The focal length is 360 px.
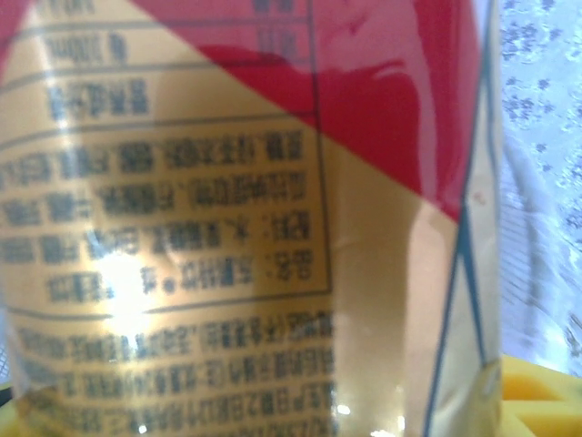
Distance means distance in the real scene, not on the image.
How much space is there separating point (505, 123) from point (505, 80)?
60 millimetres

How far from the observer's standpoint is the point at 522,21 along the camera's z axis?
0.380 metres

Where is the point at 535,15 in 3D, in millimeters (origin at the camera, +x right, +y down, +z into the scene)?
(252, -213, 371)

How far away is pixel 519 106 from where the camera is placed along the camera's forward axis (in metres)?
0.441

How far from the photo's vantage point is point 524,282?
5.59 inches

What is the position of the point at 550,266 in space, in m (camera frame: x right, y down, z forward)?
(0.103, 0.019, 0.142)

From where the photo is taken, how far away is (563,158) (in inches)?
17.68

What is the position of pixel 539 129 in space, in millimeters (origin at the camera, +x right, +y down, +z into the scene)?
(308, -112, 445)

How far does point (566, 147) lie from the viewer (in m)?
0.439

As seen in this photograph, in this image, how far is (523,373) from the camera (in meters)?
0.067

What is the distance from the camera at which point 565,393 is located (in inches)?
2.37

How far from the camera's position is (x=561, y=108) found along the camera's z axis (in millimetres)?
413

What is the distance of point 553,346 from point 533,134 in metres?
0.421

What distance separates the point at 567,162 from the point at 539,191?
1.255 ft

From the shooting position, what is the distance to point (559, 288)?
13.9 centimetres
